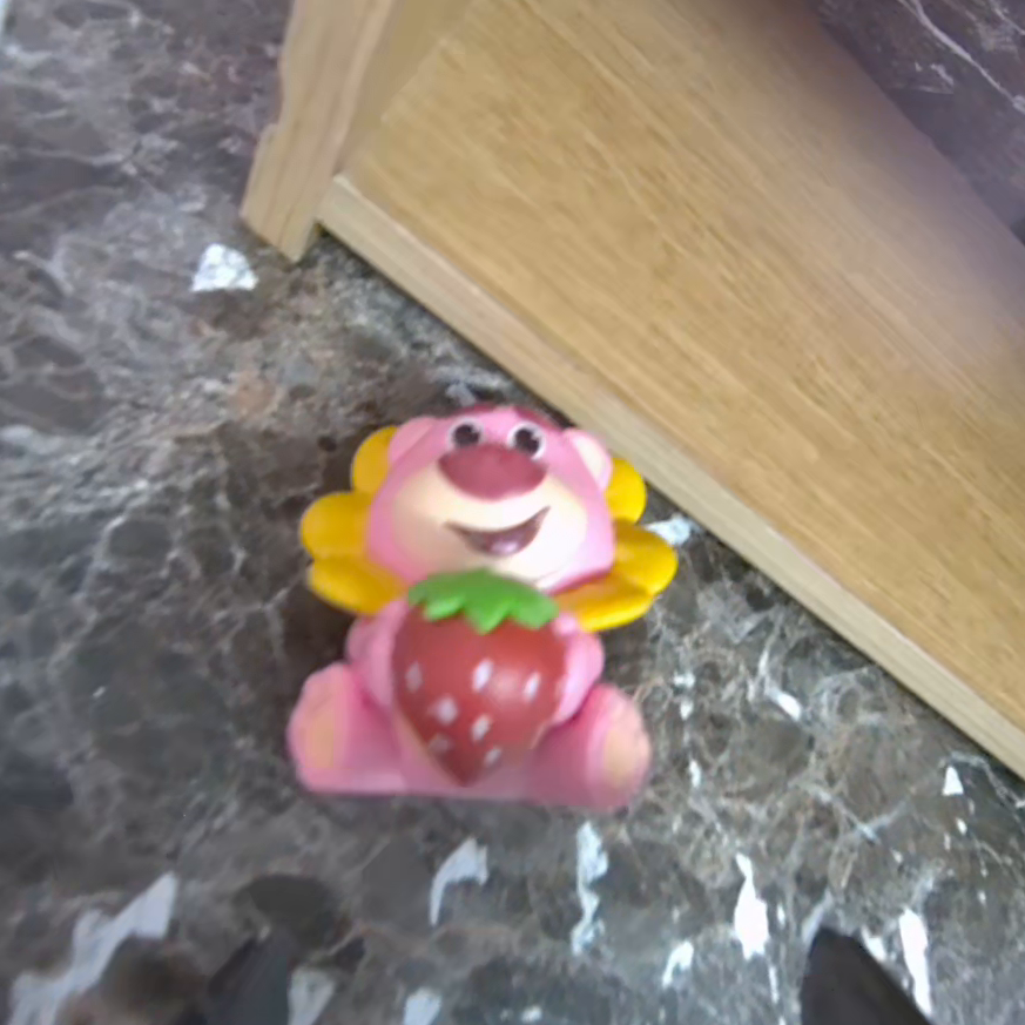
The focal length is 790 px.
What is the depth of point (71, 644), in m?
0.11
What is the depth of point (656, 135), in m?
0.17
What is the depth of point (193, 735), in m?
0.11
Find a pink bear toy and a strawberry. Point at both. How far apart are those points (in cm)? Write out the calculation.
Pink bear toy: pixel (487, 554), depth ≈ 11.0 cm
Strawberry: pixel (479, 647), depth ≈ 9.8 cm
Gap in the image plane ≈ 1.0 cm
Depth gap = 11.0 - 9.8 = 1.2 cm
Straight-line distance = √(gap in the image plane² + depth gap²) = √(1.0² + 1.2²) = 1.6 cm
